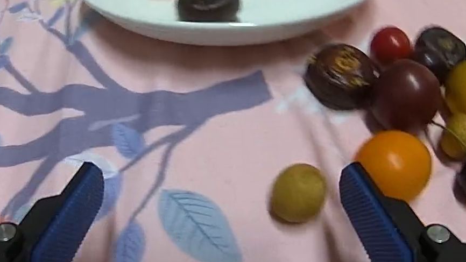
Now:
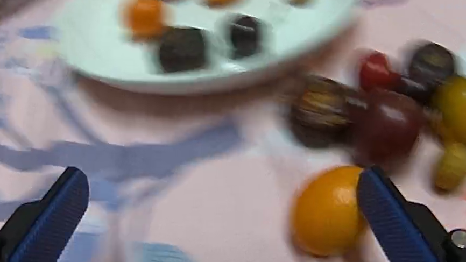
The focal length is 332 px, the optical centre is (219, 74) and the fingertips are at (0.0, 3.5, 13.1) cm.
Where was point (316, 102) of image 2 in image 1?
[342, 64]
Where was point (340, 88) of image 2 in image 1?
[362, 55]
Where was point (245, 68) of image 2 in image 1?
[269, 26]
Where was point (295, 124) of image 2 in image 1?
[320, 84]
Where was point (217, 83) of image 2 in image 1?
[241, 37]
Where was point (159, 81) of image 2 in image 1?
[184, 28]
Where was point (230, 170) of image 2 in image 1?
[254, 123]
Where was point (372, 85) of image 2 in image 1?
[394, 57]
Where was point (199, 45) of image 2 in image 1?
[223, 1]
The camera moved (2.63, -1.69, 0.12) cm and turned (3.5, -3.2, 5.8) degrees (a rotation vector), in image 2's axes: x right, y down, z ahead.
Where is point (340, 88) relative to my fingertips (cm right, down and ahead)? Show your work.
Same point in image 1: (362, 55)
Lens distortion: too large to triangulate
Depth by eye ≈ 17.4 cm
Right of the camera ≈ 6.6 cm
Down from the camera ≈ 0.8 cm
From the fingertips = (right, down, depth) − fingertips = (6.6, 0.8, 17.4) − (0.0, 3.5, 13.1) = (6.6, -2.7, 4.3) cm
Between the fingers? no
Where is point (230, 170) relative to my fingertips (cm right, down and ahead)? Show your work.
Same point in image 1: (254, 123)
Lens distortion: small
Without the rotation = (254, 123) rotated by (-3.5, 3.2, -5.8) degrees = (279, 140)
Disparity in x = 279 − 230 = 49 px
Pixels from centre = 279 − 219 = 60 px
Depth = (focal length × move right − pixels from centre × move ahead) / disparity = (332 × 2.63 − 60 × 0.12) / 49 = (873.16 − 7.2) / 49 = 865.96 / 49 = 17.7 cm
Right of the camera ≈ 0.6 cm
Down from the camera ≈ 5.3 cm
From the fingertips = (right, down, depth) − fingertips = (0.6, 5.3, 17.7) − (0.0, 3.5, 13.1) = (0.6, 1.8, 4.6) cm
Between the fingers? no
